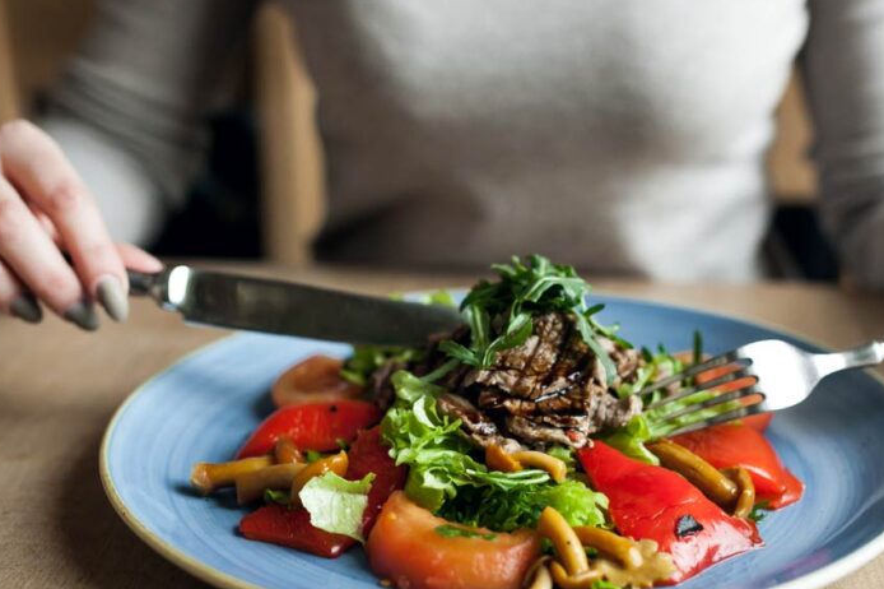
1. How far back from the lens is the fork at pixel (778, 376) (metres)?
0.583 m
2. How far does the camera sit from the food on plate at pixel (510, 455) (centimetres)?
54.4 cm
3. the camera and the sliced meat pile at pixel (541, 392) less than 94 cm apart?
Yes
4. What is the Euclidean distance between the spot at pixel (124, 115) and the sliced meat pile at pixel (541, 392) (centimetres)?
34.5 cm
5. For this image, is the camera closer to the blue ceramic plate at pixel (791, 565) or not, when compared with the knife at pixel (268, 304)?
Yes
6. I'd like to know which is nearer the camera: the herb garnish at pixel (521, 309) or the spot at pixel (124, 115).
The herb garnish at pixel (521, 309)
